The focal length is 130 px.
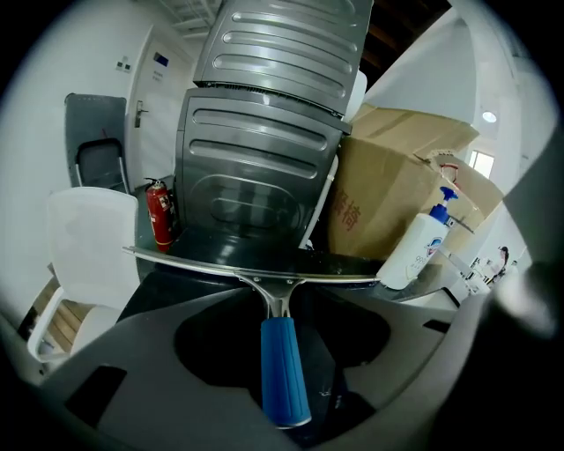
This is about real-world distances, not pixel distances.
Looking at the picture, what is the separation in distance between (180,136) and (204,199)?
0.23m

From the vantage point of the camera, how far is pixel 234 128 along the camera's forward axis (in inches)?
13.11

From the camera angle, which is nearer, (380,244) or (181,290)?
(181,290)

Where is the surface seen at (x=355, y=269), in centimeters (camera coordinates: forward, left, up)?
(22.5, -13.9, -8.6)

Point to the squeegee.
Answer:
(285,369)

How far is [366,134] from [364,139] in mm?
43

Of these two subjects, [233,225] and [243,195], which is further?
[233,225]

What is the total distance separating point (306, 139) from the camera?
36.4 cm

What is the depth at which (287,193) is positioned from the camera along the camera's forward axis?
45.4 cm

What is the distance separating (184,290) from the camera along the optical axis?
116 mm

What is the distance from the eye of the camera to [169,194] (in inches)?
27.15

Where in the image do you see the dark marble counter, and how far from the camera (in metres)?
[264,255], 0.162 metres

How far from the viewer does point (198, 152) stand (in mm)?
360

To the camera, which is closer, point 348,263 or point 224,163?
point 348,263

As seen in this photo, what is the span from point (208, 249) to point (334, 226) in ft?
1.60

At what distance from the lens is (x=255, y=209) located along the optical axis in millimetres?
477

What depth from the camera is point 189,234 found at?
158 millimetres

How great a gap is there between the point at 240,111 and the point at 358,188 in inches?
16.88

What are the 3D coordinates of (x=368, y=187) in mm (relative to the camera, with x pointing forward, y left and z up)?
(339, -252, 109)
